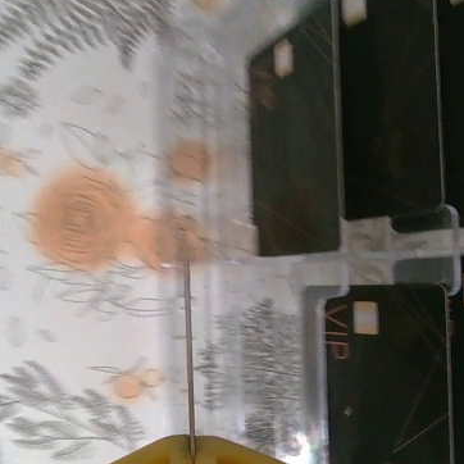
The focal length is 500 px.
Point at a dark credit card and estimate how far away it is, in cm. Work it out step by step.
Pixel: (292, 103)
Edges: (291, 29), (297, 252)
Apparent span = sqrt((297 - 291)^2 + (252 - 29)^2) = 223 px
Real span ≈ 8.3 cm
Distance from the camera = focal length * real span / apparent span = 500 * 8.3 / 223 = 18.6 cm
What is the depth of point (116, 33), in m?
0.230
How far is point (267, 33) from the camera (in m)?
0.237
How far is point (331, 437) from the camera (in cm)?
17.7
